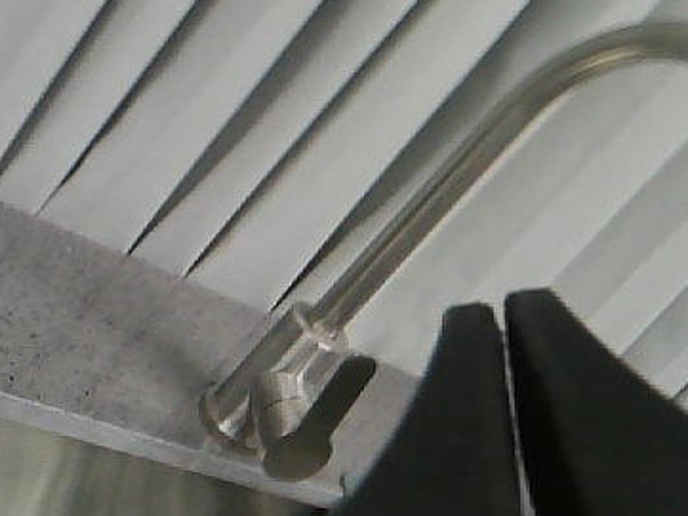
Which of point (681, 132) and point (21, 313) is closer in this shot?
point (21, 313)

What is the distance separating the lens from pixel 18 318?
0.549 m

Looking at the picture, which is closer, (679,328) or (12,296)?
(12,296)

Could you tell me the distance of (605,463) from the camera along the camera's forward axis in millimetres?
73

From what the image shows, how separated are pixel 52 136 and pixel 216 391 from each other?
193 millimetres

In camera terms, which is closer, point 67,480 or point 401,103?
point 67,480

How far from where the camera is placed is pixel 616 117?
2.190 ft

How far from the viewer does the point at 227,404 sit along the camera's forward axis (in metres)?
0.564

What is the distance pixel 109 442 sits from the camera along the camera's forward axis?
534 millimetres

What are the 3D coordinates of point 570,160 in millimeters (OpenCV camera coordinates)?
(170, -72, 687)

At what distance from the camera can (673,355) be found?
0.852 metres

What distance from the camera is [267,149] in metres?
0.639

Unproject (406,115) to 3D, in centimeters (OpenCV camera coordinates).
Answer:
(4.3, -9.8, 63.3)

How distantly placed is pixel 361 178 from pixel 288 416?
0.189 m

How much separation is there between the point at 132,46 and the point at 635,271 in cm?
44.2

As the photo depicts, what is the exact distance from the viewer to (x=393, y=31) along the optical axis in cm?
60.4

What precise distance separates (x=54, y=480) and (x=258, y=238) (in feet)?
0.730

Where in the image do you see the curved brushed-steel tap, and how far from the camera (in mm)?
(641,50), 436 mm
